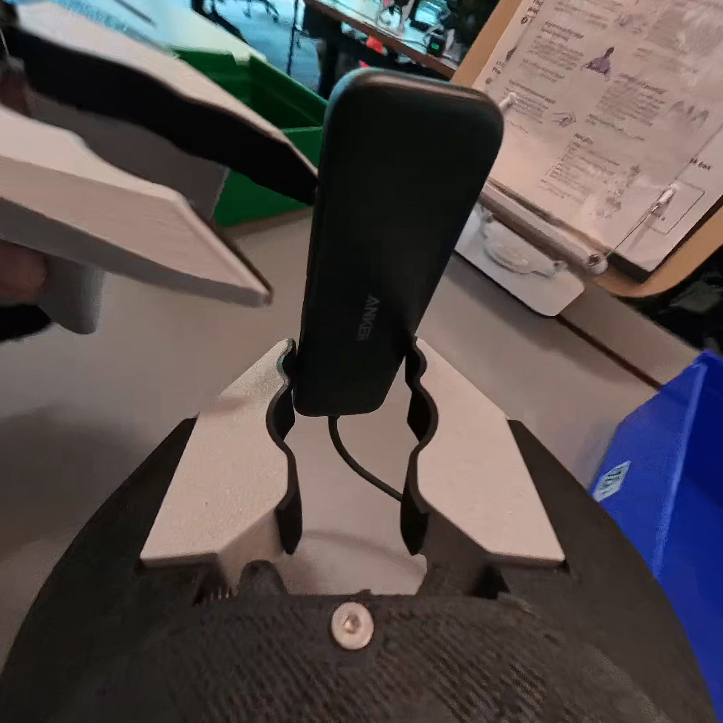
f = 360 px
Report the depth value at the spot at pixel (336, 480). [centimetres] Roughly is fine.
approximately 26 centimetres

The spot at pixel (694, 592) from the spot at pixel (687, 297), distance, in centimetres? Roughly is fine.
approximately 260 centimetres

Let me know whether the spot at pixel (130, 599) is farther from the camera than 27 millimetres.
yes

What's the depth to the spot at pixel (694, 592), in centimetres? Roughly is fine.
approximately 29 centimetres

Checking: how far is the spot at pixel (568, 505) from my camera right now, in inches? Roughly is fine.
approximately 3 inches

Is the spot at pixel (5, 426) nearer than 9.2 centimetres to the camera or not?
no

